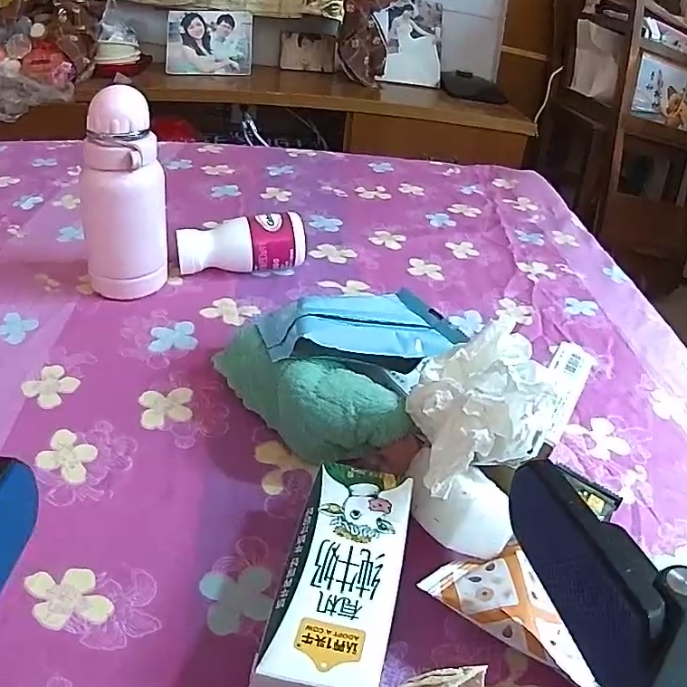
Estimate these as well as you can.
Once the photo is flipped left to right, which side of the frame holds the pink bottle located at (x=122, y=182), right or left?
Right
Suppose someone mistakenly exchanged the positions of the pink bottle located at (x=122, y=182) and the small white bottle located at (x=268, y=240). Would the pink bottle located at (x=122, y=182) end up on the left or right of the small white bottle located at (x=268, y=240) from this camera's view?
Right
